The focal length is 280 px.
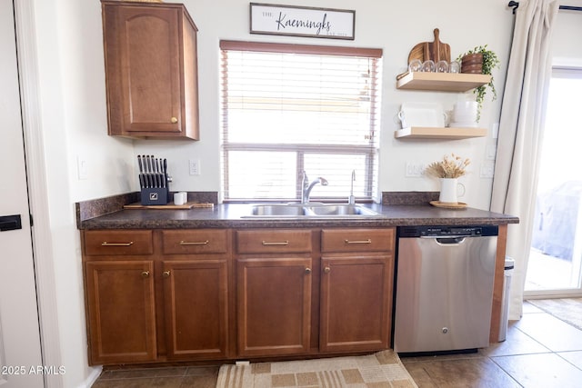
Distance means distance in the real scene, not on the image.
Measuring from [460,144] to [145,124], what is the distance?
7.89 ft

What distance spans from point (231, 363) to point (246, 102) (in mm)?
1848

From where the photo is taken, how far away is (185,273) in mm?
1570

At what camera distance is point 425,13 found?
7.08 feet

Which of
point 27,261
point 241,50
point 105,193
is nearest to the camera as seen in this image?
point 27,261

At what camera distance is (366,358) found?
1775 millimetres

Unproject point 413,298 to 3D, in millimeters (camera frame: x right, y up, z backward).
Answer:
(757, -647, -1705)

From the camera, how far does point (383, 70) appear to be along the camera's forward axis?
2180mm

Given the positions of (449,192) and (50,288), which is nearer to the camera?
(50,288)

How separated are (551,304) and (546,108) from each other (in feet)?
5.83

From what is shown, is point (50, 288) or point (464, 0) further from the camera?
point (464, 0)

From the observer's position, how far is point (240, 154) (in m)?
2.23

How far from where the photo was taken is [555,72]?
8.02 feet

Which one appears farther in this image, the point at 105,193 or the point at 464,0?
the point at 464,0

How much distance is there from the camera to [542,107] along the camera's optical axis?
224 centimetres

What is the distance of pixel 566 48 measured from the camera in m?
2.35

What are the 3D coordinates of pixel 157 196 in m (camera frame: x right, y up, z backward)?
(-0.94, -0.02, -1.94)

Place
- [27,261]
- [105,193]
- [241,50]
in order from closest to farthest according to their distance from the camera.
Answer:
1. [27,261]
2. [105,193]
3. [241,50]

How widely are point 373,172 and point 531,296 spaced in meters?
2.02

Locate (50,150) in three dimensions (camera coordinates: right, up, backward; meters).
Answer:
(-1.18, 0.21, -1.35)

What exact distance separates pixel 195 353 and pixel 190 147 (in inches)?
55.2

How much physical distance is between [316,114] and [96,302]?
6.33 ft

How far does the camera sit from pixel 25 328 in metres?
1.39
